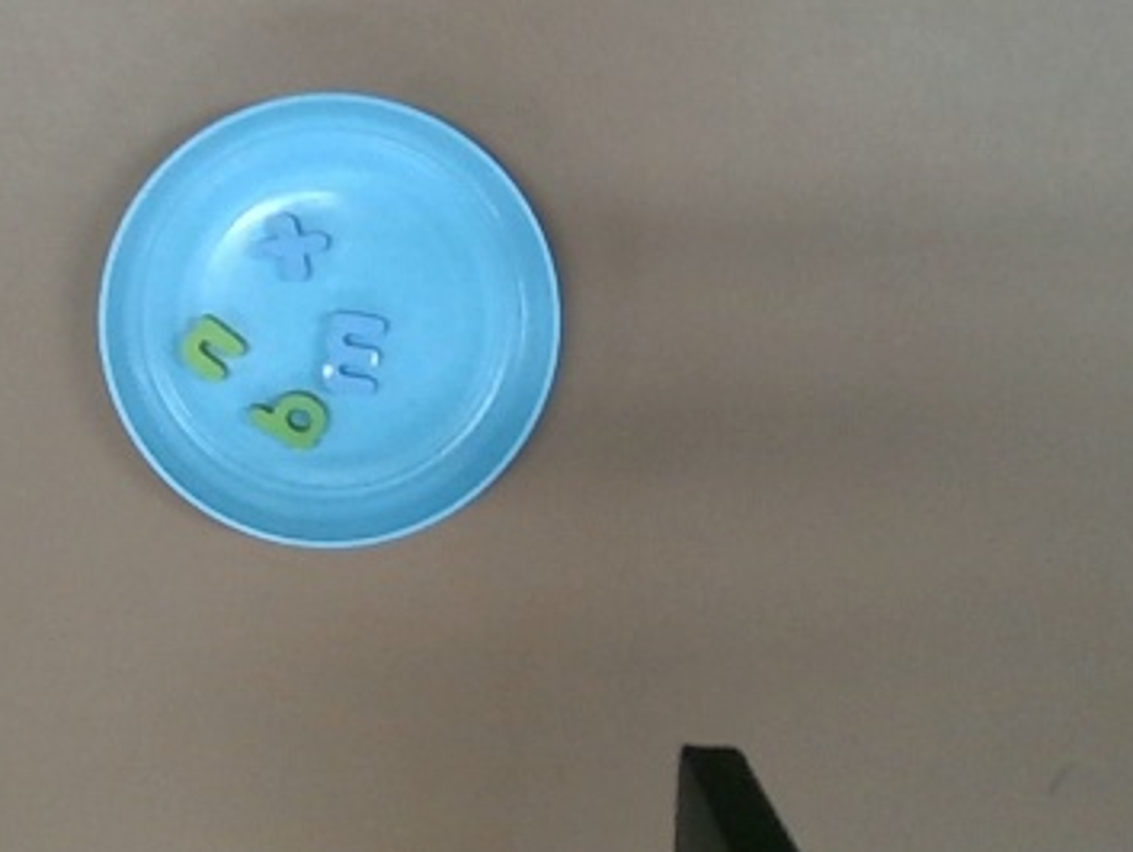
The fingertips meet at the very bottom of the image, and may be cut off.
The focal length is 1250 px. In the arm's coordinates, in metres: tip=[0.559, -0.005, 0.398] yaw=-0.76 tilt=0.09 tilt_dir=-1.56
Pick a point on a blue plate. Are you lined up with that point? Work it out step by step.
Blue plate: pixel (331, 315)
Spot straight below the gripper: (310, 351)
Offset right in the image ≈ 0.010 m
Offset up in the image ≈ 0.016 m
Image right, in the arm's axes = (cos(yaw), sin(yaw)) = (cos(-0.76), sin(-0.76)) = (0.725, -0.689)
Image up, in the arm's axes = (-sin(yaw), cos(yaw)) = (0.689, 0.725)
Move = offset right × image right + offset up × image up = 0.010 × (0.725, -0.689) + 0.016 × (0.689, 0.725) = (0.018, 0.005) m
Target = tip + move = (0.559, -0.005) + (0.018, 0.005) = (0.577, 0.000) m
Length of the move = √(0.018² + 0.005²) = 0.019 m
Lined up (within 0.02 m)? 0.019 < 0.02, so yes
